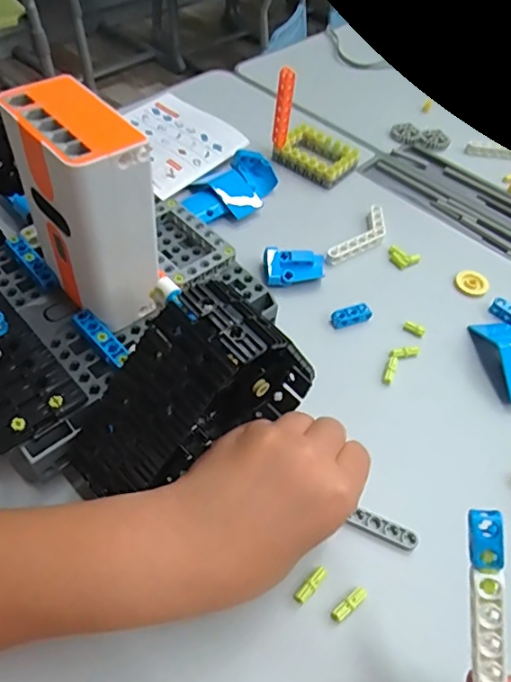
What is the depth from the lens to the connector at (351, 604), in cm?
26.7
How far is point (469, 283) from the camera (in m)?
0.416
